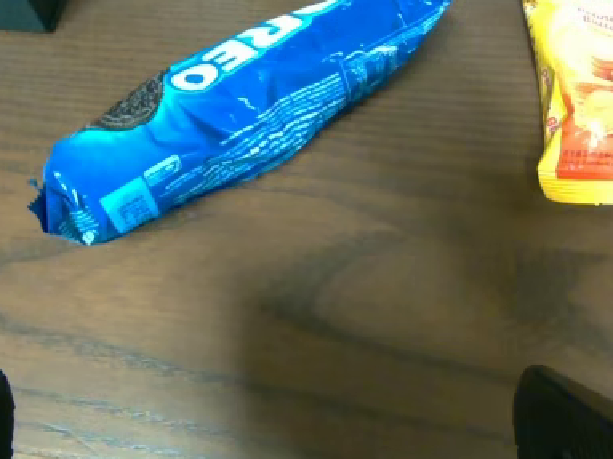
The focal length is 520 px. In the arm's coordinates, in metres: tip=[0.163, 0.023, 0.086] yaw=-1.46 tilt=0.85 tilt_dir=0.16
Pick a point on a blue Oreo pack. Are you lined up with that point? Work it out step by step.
Blue Oreo pack: pixel (216, 122)
Where the gripper would land if lowered vertically: (271, 429)
Error right in the picture ≈ -0.018 m
Error up in the picture ≈ 0.104 m
Picture right, in the arm's axes = (cos(yaw), sin(yaw)) = (cos(-1.46), sin(-1.46)) = (0.111, -0.994)
Picture up, in the arm's axes = (-sin(yaw), cos(yaw)) = (0.994, 0.111)
Move = error right × picture right + error up × picture up = -0.018 × (0.111, -0.994) + 0.104 × (0.994, 0.111) = (0.101, 0.029) m
New position = tip + move = (0.163, 0.023) + (0.101, 0.029) = (0.264, 0.052) m
Length of the move = √(0.101² + 0.029²) = 0.105 m
Lined up (within 0.02 m)? 0.105 ≥ 0.02, so no
